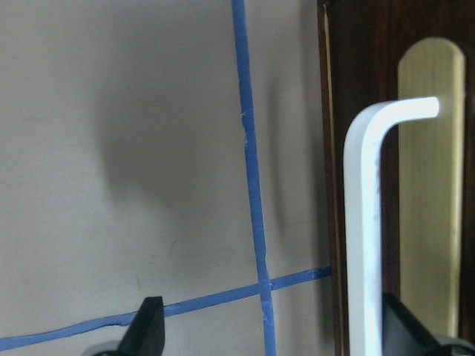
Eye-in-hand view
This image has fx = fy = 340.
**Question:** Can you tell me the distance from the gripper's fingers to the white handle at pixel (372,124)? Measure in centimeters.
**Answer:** 9.3 centimeters

